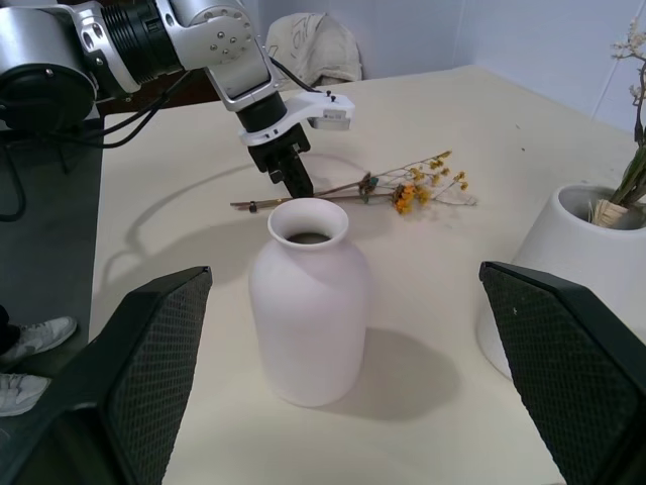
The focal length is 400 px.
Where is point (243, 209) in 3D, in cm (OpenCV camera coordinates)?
(-8.4, -3.6, 46.3)

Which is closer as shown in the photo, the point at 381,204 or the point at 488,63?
the point at 381,204

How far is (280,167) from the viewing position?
0.41 m

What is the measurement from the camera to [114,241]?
0.42m

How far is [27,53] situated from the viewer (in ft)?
0.86

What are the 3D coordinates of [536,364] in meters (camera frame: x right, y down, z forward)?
(0.044, 0.025, 0.079)

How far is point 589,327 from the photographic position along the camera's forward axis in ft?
0.22

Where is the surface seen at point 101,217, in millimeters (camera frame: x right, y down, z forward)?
(-245, -26, 452)

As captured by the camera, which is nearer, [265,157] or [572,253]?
[572,253]

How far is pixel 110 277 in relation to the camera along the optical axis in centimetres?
38.1

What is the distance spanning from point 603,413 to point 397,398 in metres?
0.24

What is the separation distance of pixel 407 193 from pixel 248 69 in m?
0.21

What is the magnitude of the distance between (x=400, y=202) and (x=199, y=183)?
252 mm

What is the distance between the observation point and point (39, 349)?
116.8cm

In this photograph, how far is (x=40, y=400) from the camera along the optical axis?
5.5 centimetres

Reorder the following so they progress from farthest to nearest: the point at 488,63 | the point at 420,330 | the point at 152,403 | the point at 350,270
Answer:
the point at 488,63, the point at 420,330, the point at 350,270, the point at 152,403

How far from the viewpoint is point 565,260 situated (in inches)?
9.67

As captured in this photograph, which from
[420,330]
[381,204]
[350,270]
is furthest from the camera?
[381,204]

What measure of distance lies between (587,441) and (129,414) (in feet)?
0.24

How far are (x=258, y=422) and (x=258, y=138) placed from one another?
248 mm

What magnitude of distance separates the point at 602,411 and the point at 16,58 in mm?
346

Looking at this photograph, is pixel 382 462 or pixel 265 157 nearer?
pixel 382 462

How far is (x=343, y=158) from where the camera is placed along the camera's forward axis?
0.56 meters
